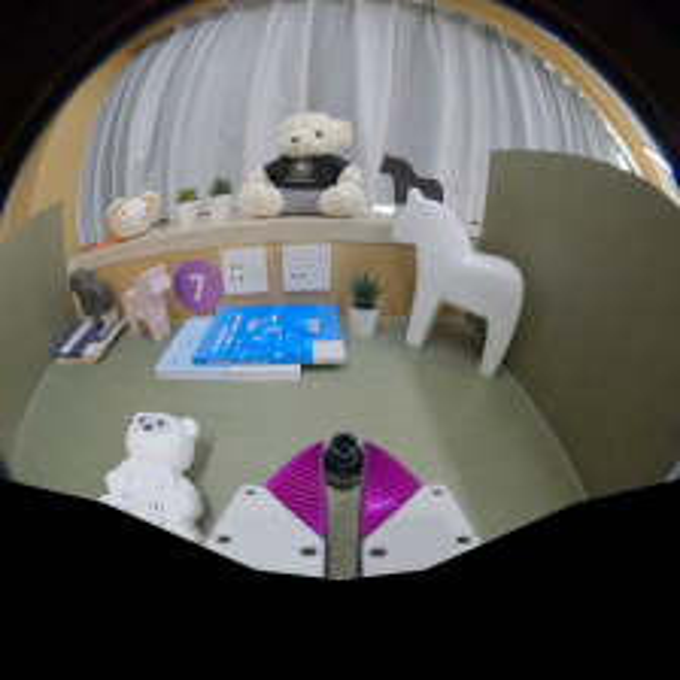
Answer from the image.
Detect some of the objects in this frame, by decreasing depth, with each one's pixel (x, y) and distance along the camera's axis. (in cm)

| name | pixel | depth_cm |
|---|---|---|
| potted succulent plant | [186, 198] | 48.3 |
| purple round sign | [198, 283] | 46.8 |
| potted succulent plant | [220, 195] | 46.5 |
| dark gray figurine | [402, 174] | 46.2 |
| potted succulent plant | [362, 311] | 45.6 |
| plush animal toy | [308, 174] | 44.7 |
| blue book | [238, 335] | 42.2 |
| pink horse figurine | [144, 305] | 39.8 |
| blue book | [177, 362] | 37.1 |
| white horse figurine | [447, 265] | 36.7 |
| white bear figurine | [150, 487] | 17.1 |

